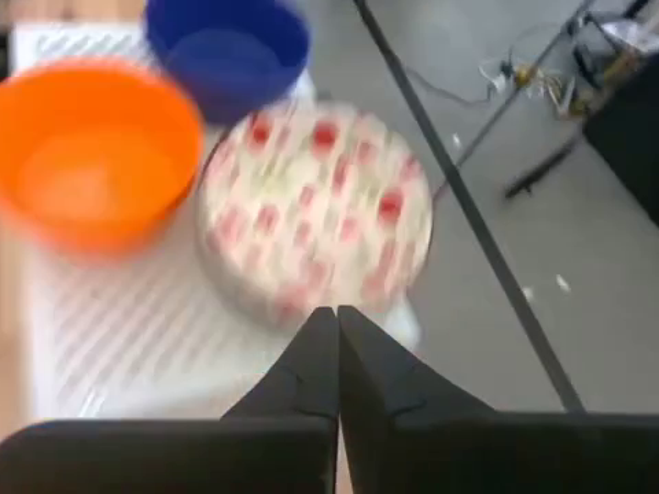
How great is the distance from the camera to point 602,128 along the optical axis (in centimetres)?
207.6

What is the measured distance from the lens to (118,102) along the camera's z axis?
0.27 m

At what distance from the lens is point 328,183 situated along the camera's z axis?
242 mm

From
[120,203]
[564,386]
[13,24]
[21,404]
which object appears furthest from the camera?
[564,386]

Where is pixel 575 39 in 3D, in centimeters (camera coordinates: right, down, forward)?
(126.8, -107.7, 241.3)

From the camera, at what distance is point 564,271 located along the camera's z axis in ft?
5.69

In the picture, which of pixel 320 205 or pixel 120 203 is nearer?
pixel 320 205

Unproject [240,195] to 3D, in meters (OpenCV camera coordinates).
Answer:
(-0.045, -0.026, 0.221)

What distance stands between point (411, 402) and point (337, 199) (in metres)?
0.18

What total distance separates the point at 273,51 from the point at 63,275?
0.23 metres

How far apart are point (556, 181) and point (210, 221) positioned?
204.2 centimetres

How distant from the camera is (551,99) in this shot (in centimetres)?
224.0

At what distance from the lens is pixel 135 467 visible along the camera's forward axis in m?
0.03

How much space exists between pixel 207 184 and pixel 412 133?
5.769ft

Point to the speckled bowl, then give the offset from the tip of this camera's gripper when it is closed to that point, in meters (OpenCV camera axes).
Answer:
(317,206), offset (-0.008, -0.041, 0.125)

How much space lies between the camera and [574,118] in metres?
2.23

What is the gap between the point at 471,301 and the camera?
154.5 cm

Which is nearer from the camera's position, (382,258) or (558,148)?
(382,258)
